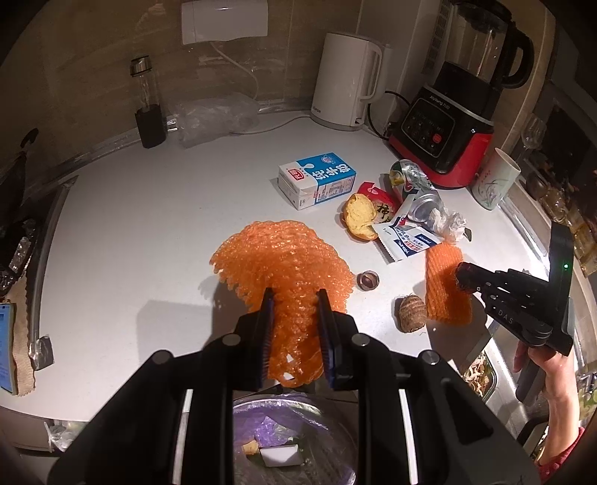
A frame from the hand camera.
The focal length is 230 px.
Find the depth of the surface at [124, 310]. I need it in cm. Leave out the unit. 21.6
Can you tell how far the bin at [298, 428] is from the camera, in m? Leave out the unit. 0.171
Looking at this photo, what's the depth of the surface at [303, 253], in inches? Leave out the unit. 5.5
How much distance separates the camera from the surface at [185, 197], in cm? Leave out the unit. 33.4
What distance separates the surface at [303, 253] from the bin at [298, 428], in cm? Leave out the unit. 17.9
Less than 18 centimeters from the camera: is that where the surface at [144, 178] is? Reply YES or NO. NO
